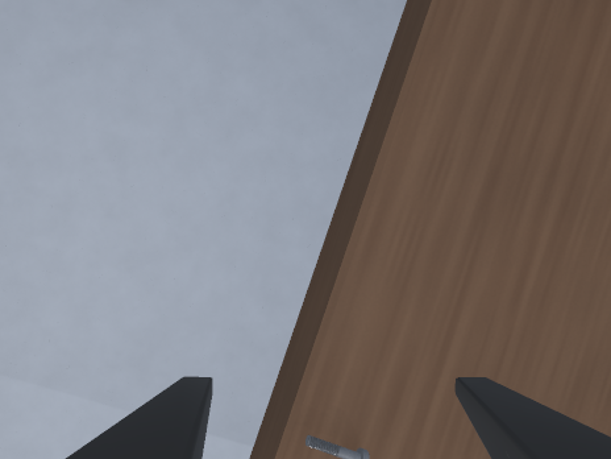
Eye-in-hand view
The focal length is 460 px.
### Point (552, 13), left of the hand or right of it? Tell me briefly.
I'm going with right.

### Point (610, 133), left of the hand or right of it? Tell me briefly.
I'm going with right.

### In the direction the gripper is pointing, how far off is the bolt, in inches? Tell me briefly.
Around 0.4 in forward.

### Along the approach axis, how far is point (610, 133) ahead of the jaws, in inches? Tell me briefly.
1.5 in from the fingertips.

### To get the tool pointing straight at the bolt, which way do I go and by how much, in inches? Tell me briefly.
That's 0.2 in to the right and 1.1 in down.

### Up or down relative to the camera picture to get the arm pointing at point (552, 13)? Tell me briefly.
It has to go up to point at point (552, 13).

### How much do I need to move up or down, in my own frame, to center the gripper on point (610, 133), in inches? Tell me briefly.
Jog 2.5 in up.

